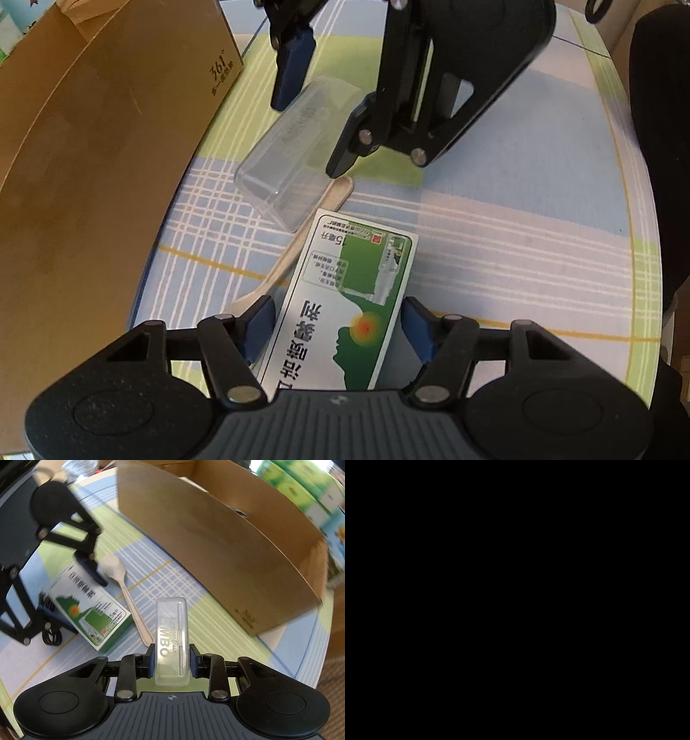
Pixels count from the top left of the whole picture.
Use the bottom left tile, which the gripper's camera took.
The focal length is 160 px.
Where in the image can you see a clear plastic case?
(173, 632)

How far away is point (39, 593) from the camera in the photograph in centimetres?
17.0

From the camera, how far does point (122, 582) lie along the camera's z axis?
0.202m

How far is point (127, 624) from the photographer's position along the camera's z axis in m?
0.182

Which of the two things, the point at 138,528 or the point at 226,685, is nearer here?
the point at 226,685

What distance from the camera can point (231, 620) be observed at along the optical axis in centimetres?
22.4

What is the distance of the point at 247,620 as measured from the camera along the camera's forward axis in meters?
0.201

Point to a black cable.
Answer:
[52,634]

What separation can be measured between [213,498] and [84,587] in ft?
0.532

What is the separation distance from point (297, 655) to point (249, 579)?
20.0 centimetres

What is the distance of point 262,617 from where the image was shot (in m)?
0.174

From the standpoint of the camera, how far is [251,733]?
35 mm

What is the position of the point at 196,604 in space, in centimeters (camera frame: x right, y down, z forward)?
(3.4, -0.7, 22.4)

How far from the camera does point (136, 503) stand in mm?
211

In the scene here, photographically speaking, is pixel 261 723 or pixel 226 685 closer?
pixel 261 723

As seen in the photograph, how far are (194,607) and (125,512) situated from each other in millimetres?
217

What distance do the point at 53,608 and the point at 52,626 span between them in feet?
0.178

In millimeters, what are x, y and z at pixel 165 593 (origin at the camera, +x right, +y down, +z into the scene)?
(-10, -22, 222)

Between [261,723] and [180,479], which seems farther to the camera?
[180,479]
